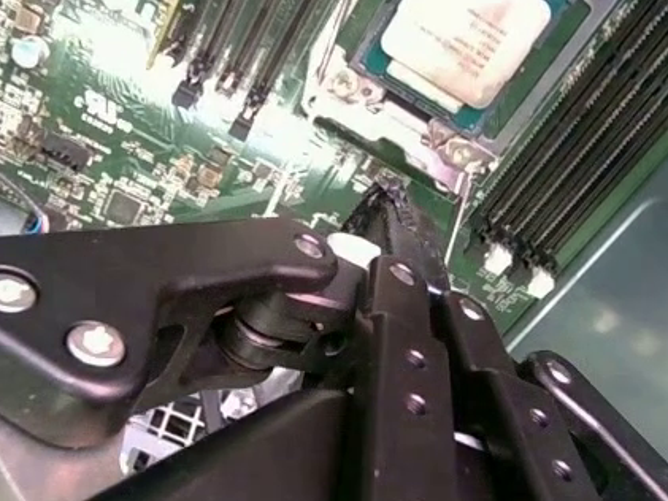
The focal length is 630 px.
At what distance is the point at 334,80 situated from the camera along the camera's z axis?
0.214 m

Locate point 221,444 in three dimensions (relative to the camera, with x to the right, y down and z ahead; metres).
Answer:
(-0.013, 0.022, 0.072)

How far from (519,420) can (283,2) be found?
16.1 cm

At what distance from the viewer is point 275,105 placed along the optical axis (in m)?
0.224

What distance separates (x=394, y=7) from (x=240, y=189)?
0.284 ft

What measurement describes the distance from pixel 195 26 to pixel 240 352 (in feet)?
0.442

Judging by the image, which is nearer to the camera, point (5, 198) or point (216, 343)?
point (216, 343)

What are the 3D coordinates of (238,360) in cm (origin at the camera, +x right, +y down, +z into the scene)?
(-1.7, 1.9, 11.0)

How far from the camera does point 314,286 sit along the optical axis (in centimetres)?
11.0

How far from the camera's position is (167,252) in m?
0.093

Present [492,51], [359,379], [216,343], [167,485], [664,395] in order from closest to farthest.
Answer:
[167,485] < [359,379] < [216,343] < [664,395] < [492,51]

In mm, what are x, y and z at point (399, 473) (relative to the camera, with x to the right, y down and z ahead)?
(7, 25, 69)

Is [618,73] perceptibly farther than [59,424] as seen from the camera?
Yes

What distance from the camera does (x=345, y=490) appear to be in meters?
0.070

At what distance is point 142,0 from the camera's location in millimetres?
209

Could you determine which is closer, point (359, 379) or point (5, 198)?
point (359, 379)

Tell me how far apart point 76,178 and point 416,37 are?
0.136 meters

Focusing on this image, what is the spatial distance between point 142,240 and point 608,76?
0.180 meters

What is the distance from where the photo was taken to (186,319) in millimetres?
95

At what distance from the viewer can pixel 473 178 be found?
231 mm

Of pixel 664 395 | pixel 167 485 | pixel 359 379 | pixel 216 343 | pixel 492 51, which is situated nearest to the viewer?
pixel 167 485

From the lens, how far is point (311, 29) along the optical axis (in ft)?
0.687

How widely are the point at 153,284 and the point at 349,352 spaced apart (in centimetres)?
3.6
